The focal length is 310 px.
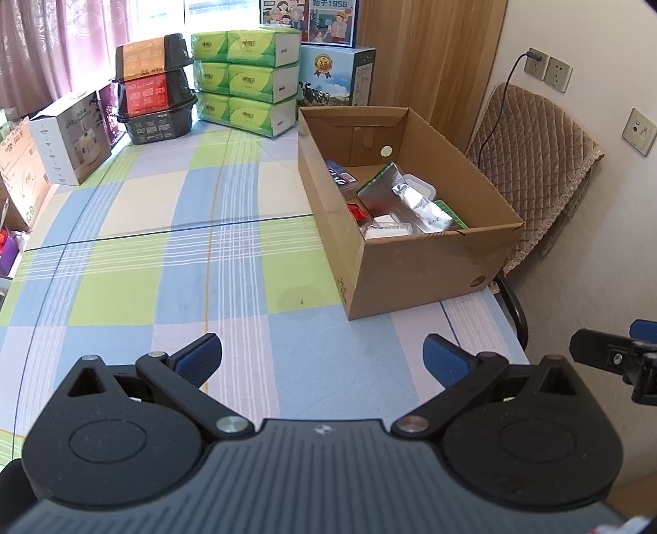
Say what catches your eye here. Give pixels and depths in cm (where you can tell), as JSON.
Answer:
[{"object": "white appliance box", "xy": [70, 136]}, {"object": "silver foil pouch", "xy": [419, 204], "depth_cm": 40.3}, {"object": "open cardboard box", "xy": [428, 267], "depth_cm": 31.9}]

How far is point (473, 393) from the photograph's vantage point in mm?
70

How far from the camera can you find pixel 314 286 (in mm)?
396

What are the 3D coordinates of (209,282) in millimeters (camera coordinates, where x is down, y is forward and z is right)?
(20, 387, -158)

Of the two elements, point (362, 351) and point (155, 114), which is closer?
point (362, 351)

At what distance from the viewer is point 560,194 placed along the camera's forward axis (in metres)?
0.596

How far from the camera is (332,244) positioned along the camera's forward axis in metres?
0.380

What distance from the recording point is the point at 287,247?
44.0cm

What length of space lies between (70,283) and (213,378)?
0.965 feet

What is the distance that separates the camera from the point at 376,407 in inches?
11.66

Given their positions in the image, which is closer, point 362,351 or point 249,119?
point 362,351

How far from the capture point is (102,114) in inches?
20.37

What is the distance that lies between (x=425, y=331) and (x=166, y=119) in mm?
686

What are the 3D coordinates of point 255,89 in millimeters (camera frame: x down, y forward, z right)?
(-379, 568, -155)

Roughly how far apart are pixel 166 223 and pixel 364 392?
1.296 feet

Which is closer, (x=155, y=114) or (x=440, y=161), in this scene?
(x=440, y=161)

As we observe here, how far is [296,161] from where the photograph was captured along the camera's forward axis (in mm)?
592

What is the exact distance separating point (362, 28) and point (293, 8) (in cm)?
21.1
